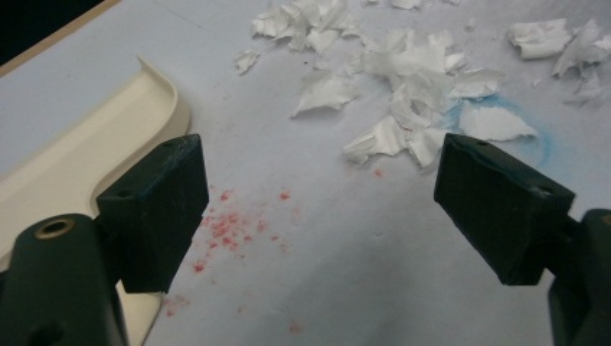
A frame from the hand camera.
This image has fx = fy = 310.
Q: depth from camera for the dustpan at [87, 157]
A: About 8.1 in.
Q: Quick check: how far is the spot at pixel [25, 165] from the dustpan at [87, 157]?
A: About 2.1 in.
Q: What's the z-distance of the spot at pixel [480, 82] from the camera?
A: About 6.2 in.
